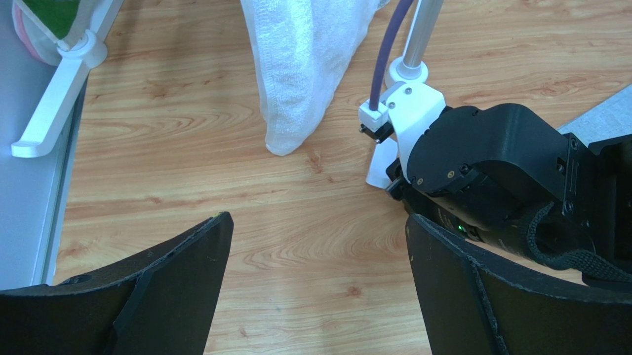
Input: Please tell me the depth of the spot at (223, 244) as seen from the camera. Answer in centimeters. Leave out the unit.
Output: 13.6
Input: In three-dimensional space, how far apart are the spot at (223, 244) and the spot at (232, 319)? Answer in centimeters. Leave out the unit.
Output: 26.3
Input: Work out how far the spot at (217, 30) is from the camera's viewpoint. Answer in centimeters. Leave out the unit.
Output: 51.8
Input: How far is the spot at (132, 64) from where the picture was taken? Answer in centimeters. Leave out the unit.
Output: 49.0
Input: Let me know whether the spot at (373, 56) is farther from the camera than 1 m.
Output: no
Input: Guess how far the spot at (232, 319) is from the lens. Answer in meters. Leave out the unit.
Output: 0.358
